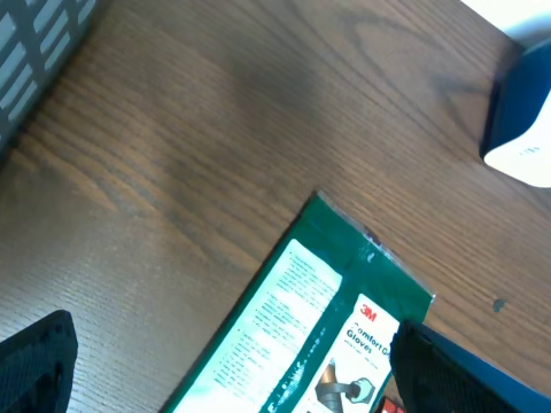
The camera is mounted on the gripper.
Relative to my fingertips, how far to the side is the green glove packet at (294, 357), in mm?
right 41
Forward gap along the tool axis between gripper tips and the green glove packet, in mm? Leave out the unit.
122
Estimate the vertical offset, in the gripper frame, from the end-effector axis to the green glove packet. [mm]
down 143
